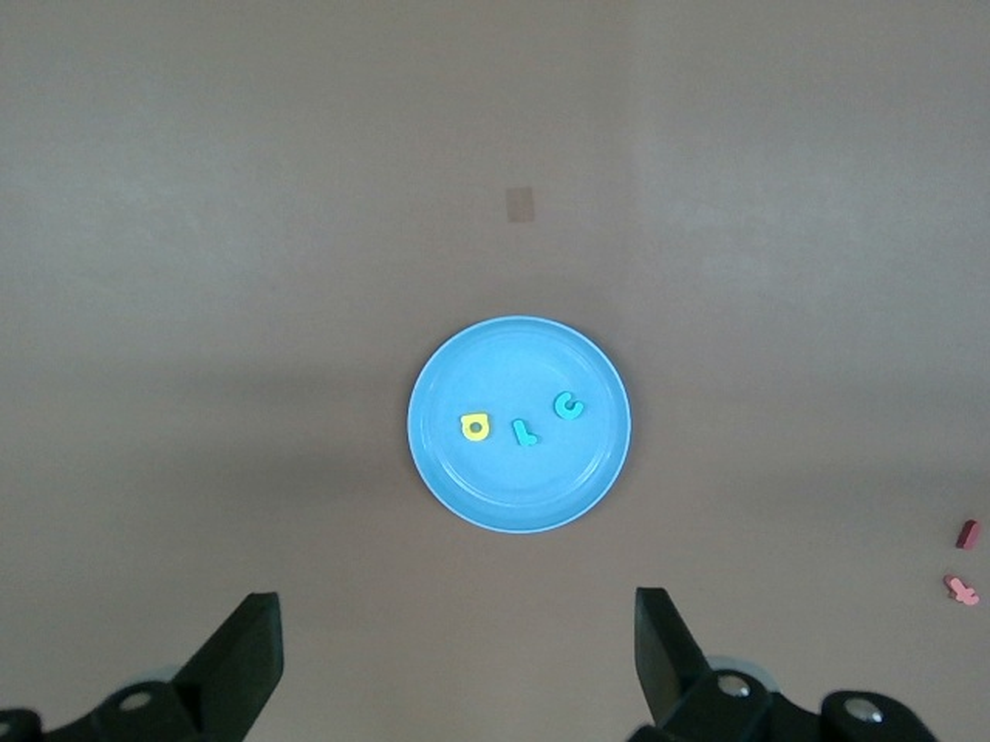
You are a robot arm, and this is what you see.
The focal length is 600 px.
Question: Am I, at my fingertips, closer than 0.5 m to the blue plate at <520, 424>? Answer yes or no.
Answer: Yes.

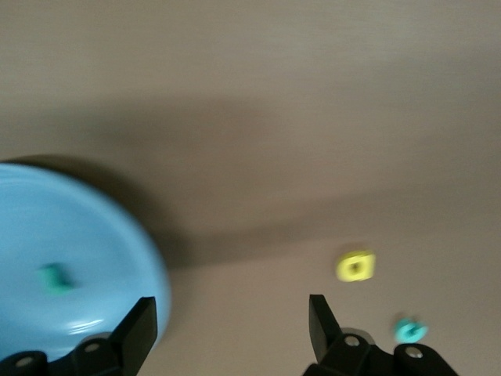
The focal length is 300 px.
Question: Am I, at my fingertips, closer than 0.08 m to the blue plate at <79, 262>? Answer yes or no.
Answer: No.

